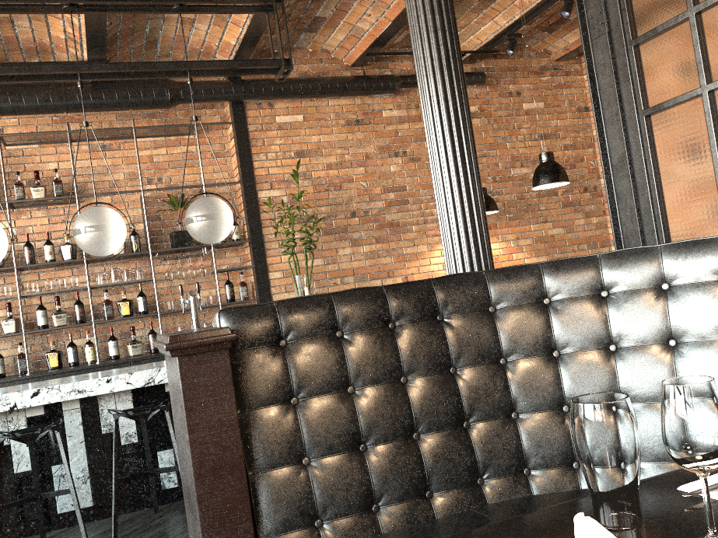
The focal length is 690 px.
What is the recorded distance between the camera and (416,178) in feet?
23.7

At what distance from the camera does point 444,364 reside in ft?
7.23

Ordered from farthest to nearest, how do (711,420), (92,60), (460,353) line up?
(92,60)
(460,353)
(711,420)

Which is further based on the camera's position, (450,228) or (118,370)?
(118,370)

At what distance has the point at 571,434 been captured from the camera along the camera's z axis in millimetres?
2168

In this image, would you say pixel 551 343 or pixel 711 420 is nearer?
pixel 711 420

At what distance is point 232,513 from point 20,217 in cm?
532

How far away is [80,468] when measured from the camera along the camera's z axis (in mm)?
4320

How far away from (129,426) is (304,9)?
12.3ft

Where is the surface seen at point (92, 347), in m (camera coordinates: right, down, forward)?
(-2.39, 0.70, 6.16)

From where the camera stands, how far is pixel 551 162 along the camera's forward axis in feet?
17.3

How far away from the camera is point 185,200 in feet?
21.4

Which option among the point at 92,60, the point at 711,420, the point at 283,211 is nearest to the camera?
the point at 711,420

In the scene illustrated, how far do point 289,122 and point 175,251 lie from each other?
1.69 meters

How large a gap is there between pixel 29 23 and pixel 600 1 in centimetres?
446

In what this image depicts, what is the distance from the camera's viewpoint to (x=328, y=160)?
6.91 metres

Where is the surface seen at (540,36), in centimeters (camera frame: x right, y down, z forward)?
(199, -255, 759)

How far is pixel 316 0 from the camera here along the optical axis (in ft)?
19.1

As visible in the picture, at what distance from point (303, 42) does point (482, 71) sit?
2090 millimetres

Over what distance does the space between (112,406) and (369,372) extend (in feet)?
9.42

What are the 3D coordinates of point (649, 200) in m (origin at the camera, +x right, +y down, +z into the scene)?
(1.23, -0.29, 2.94)

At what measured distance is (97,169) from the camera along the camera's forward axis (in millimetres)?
6522

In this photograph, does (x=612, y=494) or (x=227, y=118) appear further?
(x=227, y=118)
